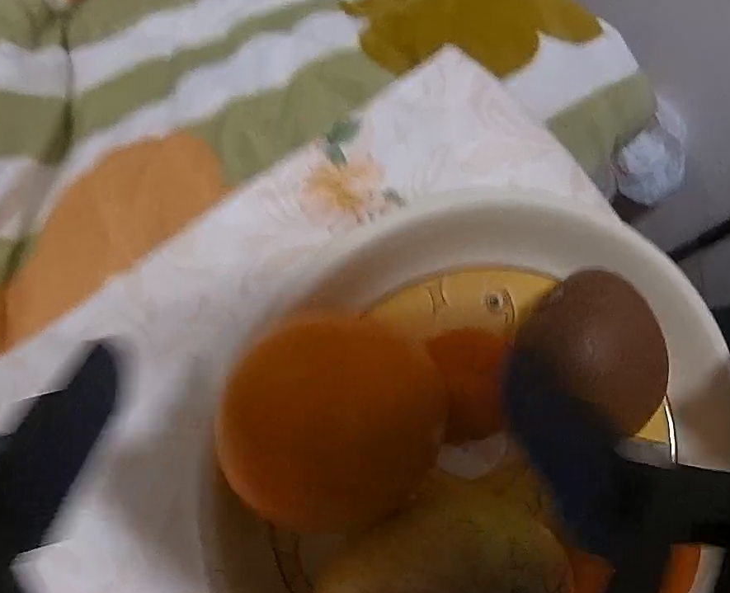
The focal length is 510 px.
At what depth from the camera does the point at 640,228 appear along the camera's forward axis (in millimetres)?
753

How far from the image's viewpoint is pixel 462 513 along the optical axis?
11.5cm

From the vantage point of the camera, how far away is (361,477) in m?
0.110

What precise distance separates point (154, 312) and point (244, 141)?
20.4cm

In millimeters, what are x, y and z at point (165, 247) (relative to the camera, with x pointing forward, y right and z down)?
(197, -82, -19)

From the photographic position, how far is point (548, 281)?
19.0 cm

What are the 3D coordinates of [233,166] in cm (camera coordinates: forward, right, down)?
(34.2, -9.2, -9.1)

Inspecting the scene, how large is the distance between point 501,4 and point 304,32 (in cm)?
17.4

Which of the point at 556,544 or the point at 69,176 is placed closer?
the point at 556,544

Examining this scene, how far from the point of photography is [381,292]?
174 millimetres

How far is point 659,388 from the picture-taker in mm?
154

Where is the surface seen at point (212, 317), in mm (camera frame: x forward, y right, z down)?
(180, -55, 9)

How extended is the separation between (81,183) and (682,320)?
402mm

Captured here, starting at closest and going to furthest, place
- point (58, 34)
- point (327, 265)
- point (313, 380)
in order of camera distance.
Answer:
point (313, 380) → point (327, 265) → point (58, 34)

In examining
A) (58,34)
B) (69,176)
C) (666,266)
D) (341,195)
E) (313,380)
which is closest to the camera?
(313,380)

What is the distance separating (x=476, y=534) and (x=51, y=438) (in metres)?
0.093

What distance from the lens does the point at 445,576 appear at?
0.101 meters

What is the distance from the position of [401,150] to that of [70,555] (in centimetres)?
20.5

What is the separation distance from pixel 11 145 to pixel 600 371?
0.414 metres

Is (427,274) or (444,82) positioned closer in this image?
(427,274)

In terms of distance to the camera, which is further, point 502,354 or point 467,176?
point 467,176

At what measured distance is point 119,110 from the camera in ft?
1.296

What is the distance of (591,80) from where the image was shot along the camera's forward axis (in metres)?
0.369
